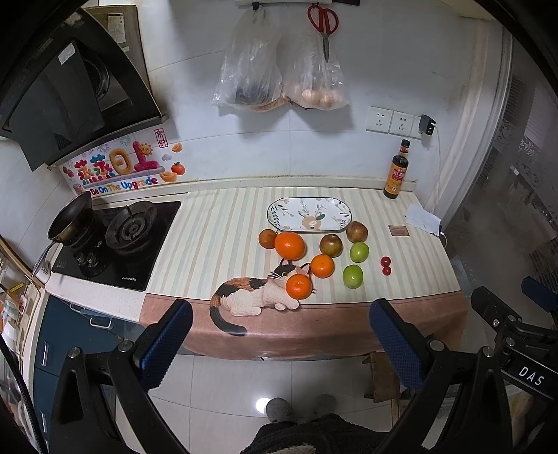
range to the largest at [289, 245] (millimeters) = 559
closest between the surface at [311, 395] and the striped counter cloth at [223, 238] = striped counter cloth at [223, 238]
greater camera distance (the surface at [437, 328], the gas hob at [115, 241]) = gas hob at [115, 241]
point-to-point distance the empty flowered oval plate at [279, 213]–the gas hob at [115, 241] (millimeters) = 620
